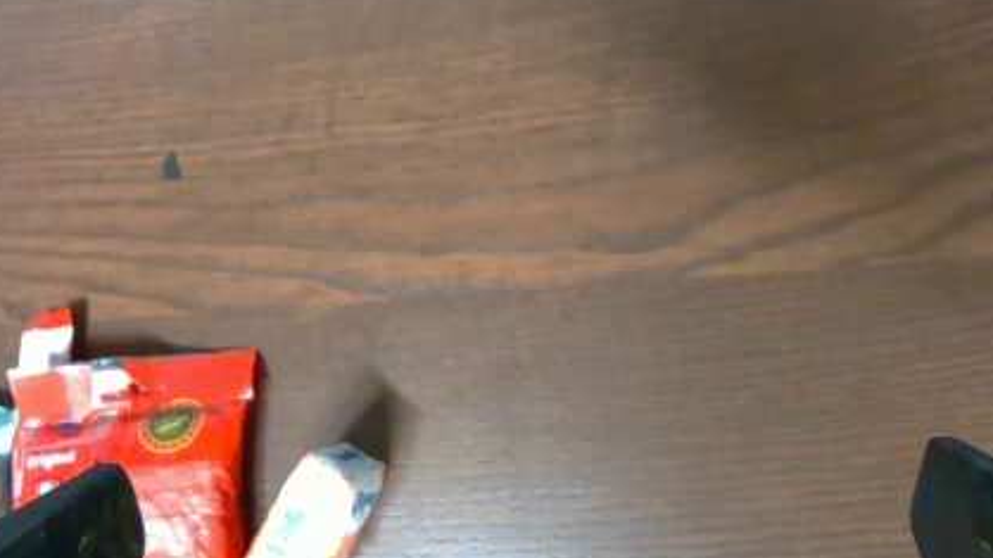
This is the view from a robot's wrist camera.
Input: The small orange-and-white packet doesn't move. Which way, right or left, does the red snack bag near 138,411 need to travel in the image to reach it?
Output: Right.
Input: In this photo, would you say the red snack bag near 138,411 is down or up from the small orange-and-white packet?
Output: Up.
